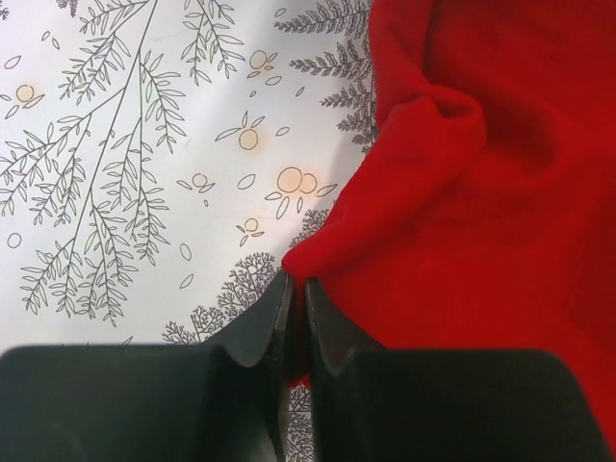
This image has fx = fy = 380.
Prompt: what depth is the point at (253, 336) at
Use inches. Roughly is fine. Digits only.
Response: 3

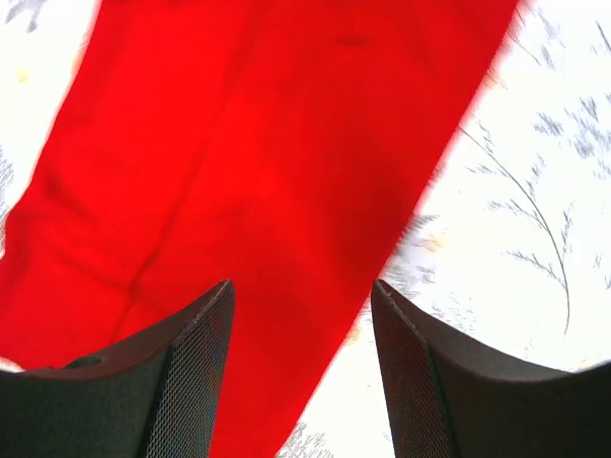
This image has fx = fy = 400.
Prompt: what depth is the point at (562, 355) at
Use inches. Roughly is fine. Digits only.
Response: 9

